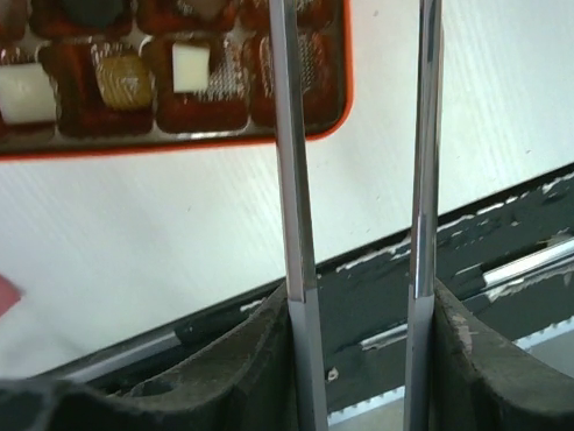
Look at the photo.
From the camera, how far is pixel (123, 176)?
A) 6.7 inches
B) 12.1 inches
B
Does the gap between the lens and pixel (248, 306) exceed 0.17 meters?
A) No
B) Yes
B
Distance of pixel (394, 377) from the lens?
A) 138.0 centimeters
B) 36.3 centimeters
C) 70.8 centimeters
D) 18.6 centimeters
B
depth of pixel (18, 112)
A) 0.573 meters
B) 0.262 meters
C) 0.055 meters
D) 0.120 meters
B
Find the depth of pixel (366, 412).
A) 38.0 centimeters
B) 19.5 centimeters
A
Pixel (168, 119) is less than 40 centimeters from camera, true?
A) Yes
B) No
A
